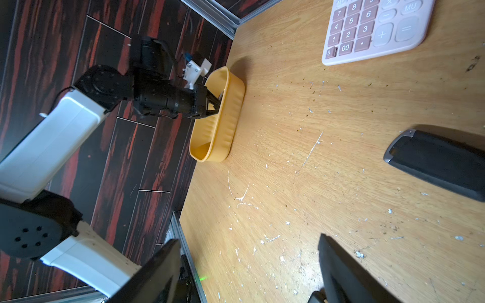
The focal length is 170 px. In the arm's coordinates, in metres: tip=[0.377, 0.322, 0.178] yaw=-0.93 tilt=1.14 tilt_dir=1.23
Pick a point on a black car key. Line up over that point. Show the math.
Black car key: at (445, 162)
Going straight down, the gripper lands at: (361, 237)
Offset right in the picture ≈ 0.084 m
Offset up in the picture ≈ 0.058 m
Picture right, in the arm's axes = (cos(yaw), sin(yaw)) = (cos(-0.93), sin(-0.93)) = (0.598, -0.802)
Picture up, in the arm's axes = (-sin(yaw), cos(yaw)) = (0.802, 0.598)
Move = offset right × picture right + offset up × picture up = 0.084 × (0.598, -0.802) + 0.058 × (0.802, 0.598) = (0.097, -0.033) m
Goal = tip + move = (0.377, 0.322) + (0.097, -0.033) = (0.474, 0.289) m
Distance to move = √(0.097² + (-0.033)²) = 0.102 m
Lined up before the move (within 0.02 m)? 0.102 ≥ 0.02, so no
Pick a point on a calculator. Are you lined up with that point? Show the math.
Calculator: at (374, 28)
Going straight down, the gripper lands at: (361, 237)
Offset right in the picture ≈ 0.076 m
Offset up in the picture ≈ 0.227 m
Picture right, in the arm's axes = (cos(yaw), sin(yaw)) = (cos(-0.93), sin(-0.93)) = (0.598, -0.802)
Picture up, in the arm's axes = (-sin(yaw), cos(yaw)) = (0.802, 0.598)
Move = offset right × picture right + offset up × picture up = 0.076 × (0.598, -0.802) + 0.227 × (0.802, 0.598) = (0.228, 0.075) m
Goal = tip + move = (0.377, 0.322) + (0.228, 0.075) = (0.605, 0.397) m
Distance to move = √(0.228² + 0.075²) = 0.240 m
Lined up (within 0.02 m)? 0.240 ≥ 0.02, so no
